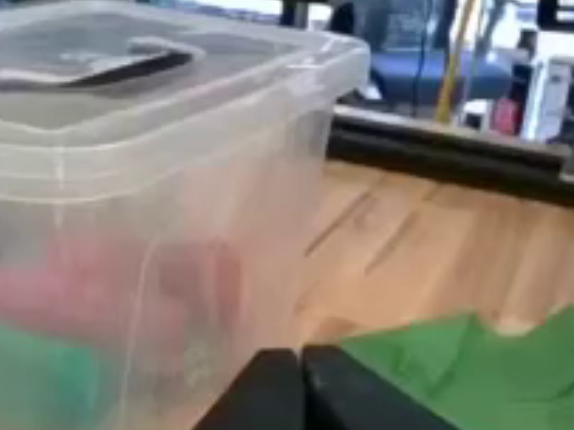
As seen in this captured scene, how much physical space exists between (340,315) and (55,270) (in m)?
0.240

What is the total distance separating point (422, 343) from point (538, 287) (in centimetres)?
14.5

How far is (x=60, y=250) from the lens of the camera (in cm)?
31.0

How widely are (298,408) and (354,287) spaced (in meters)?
0.476

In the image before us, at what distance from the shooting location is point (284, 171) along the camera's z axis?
443mm

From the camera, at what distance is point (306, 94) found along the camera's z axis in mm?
396

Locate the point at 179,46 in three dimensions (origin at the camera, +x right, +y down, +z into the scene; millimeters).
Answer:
(-56, -86, 467)

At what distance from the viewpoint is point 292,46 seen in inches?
17.77

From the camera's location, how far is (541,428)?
16.31 inches

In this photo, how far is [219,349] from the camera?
43.9 centimetres

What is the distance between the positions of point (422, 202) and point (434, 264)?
0.115 m

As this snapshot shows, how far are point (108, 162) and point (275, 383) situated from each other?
0.674 ft

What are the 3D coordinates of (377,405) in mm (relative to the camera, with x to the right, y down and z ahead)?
(8, 18, 87)

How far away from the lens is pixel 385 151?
810 millimetres

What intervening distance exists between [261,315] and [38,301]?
6.93 inches

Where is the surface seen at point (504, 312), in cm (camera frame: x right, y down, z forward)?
(12.5, 5.7, 54.8)

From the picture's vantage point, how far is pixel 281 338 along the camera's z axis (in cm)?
50.2

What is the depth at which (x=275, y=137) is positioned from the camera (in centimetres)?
42.0
